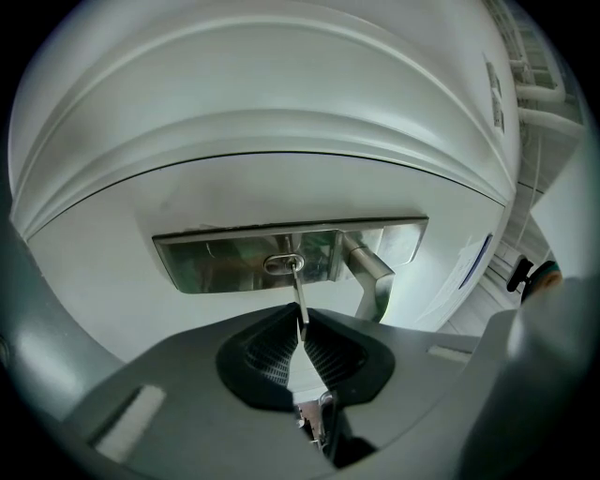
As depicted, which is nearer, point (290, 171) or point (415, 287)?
point (290, 171)

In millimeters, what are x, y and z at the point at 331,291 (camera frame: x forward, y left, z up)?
(190, -45, -73)

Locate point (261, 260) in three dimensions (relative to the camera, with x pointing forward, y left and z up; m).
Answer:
(0.135, 0.038, -0.021)

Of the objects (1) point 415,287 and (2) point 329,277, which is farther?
(1) point 415,287

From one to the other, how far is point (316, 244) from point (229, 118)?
12.7 centimetres

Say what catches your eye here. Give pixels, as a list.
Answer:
- key [296, 292]

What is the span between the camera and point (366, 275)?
12.6cm

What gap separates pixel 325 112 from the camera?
8.1cm

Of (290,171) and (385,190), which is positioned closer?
(290,171)

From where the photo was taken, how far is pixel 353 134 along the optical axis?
3.73 inches

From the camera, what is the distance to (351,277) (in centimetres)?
17.3

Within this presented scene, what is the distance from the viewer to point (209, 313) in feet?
0.56

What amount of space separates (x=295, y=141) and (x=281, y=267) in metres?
0.12

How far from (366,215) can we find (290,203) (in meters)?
0.08

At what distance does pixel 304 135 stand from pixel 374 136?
0.199ft

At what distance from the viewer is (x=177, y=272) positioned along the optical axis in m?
0.12

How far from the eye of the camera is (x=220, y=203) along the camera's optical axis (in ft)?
0.36

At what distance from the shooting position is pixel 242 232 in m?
0.12
